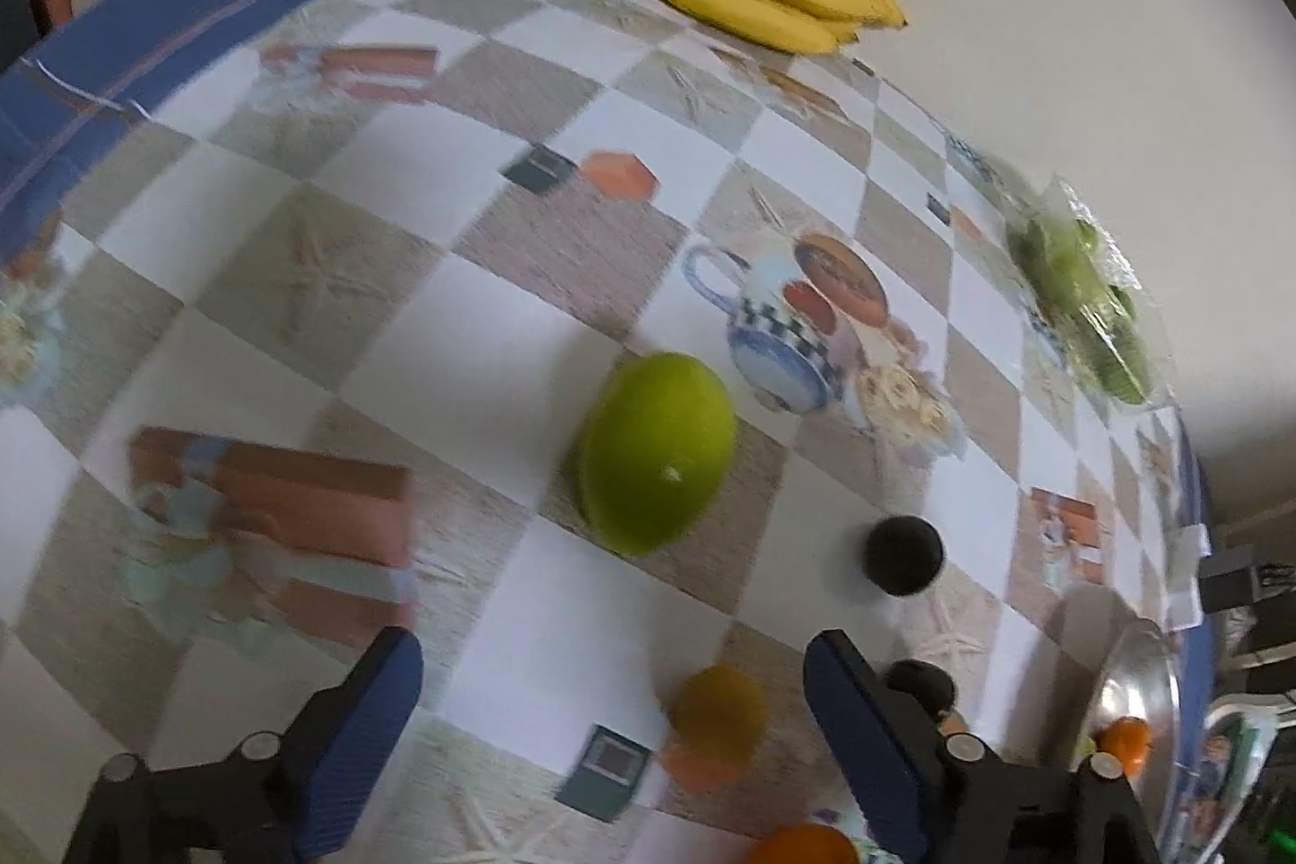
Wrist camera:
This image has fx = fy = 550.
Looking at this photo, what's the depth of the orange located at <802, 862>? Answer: Approx. 4.7 in
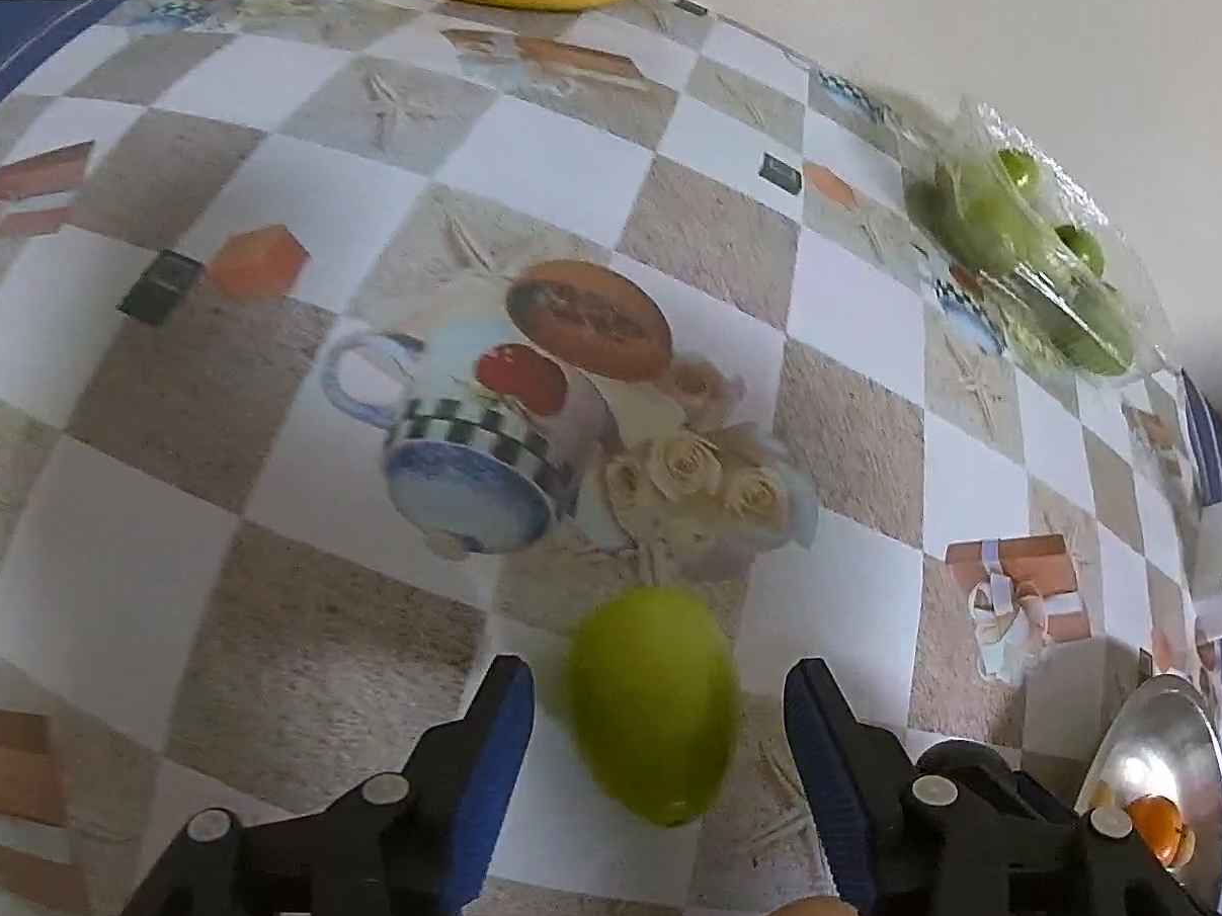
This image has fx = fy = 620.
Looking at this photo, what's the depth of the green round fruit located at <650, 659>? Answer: Approx. 5.3 in
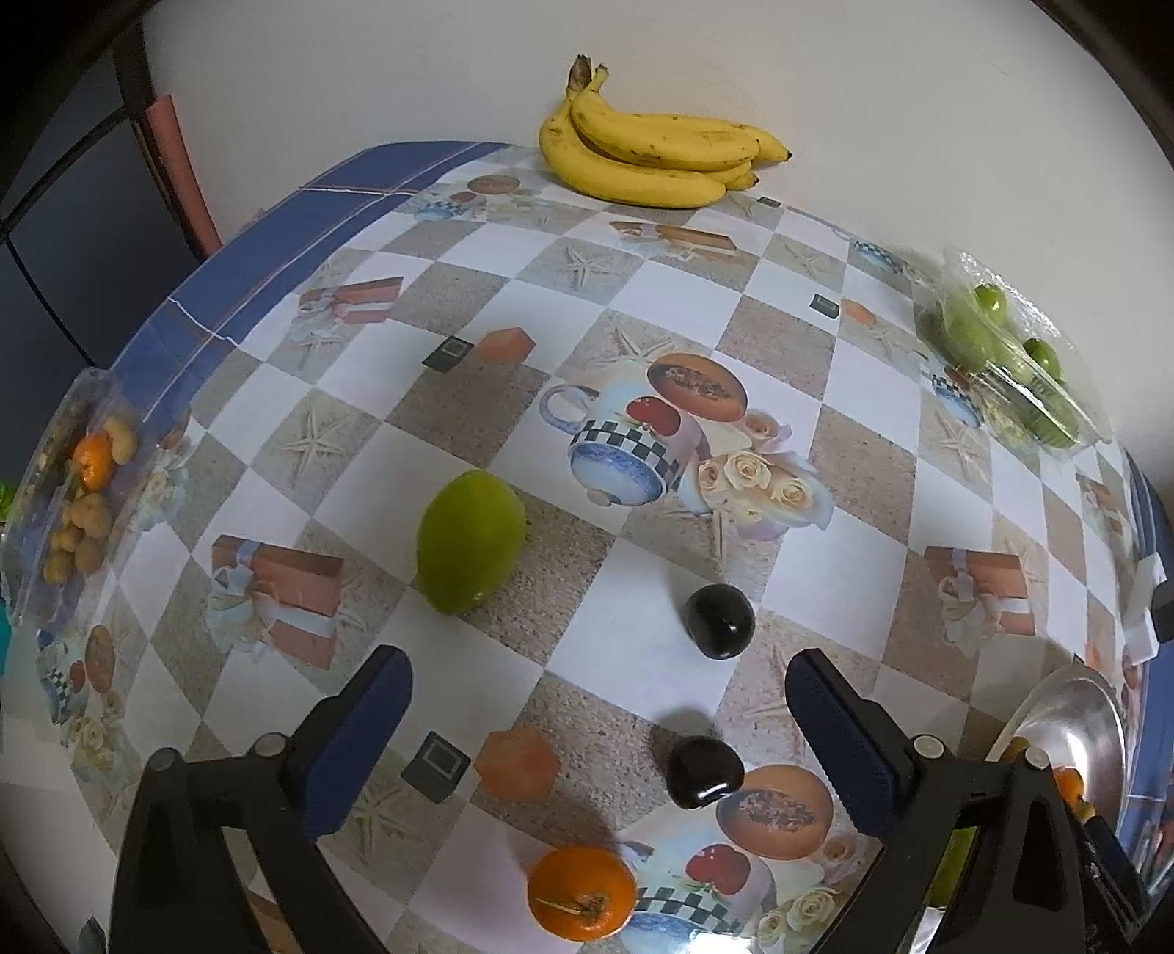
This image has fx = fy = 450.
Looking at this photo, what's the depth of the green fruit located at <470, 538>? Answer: Approx. 6.0 in
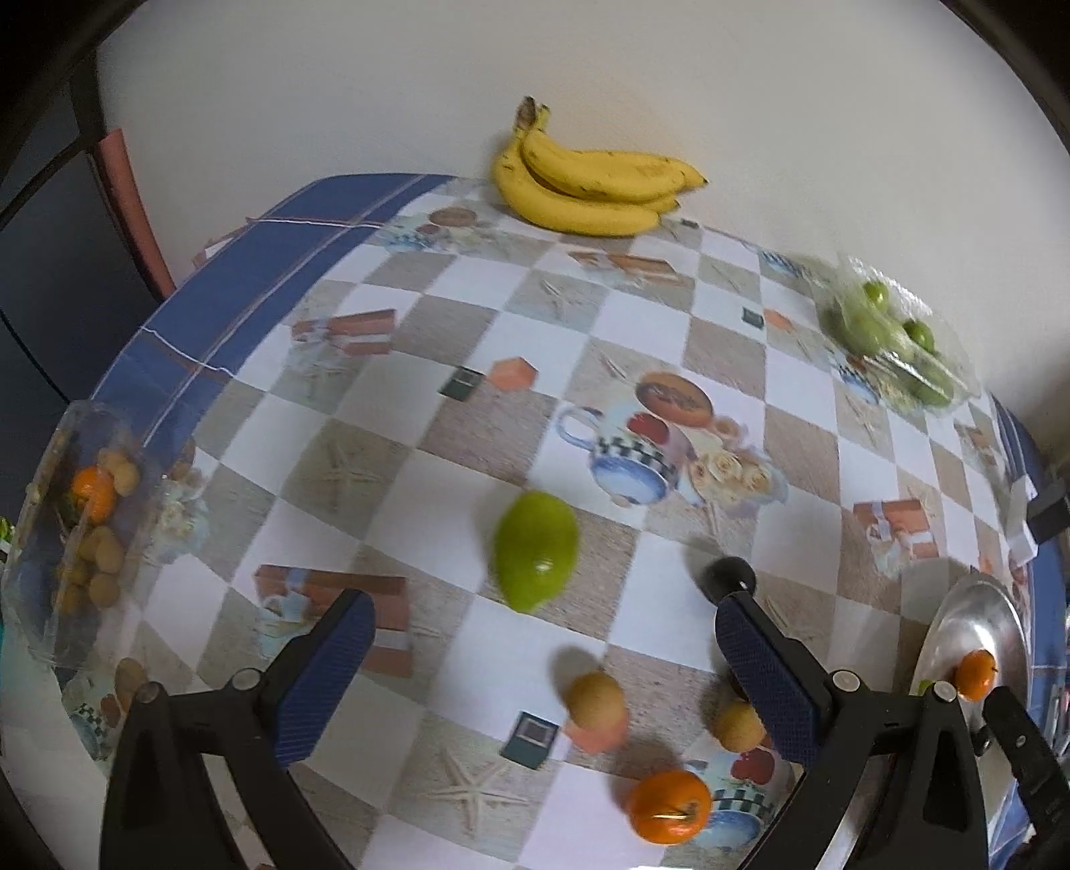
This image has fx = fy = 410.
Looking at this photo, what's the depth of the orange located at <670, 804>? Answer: Approx. 4.7 in
